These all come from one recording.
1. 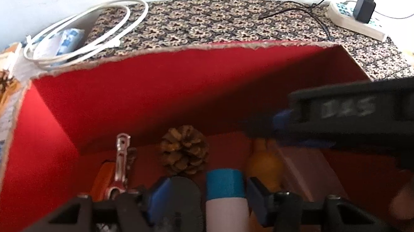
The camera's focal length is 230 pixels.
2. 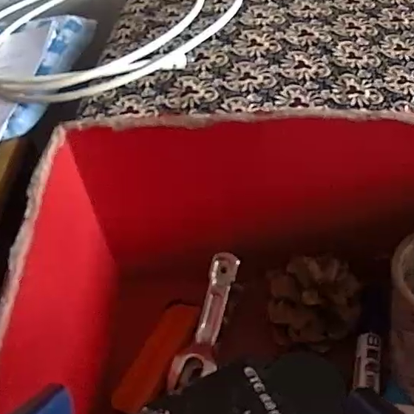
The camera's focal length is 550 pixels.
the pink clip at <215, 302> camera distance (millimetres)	280
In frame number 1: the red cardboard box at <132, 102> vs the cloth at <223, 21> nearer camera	red cardboard box
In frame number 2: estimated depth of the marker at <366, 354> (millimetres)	266
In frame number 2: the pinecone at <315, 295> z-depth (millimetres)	267
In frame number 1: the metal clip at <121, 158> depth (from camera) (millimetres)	213
